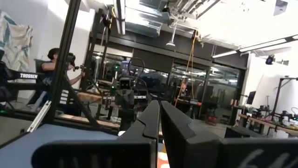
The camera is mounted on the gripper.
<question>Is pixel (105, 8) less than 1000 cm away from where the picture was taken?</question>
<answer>yep</answer>
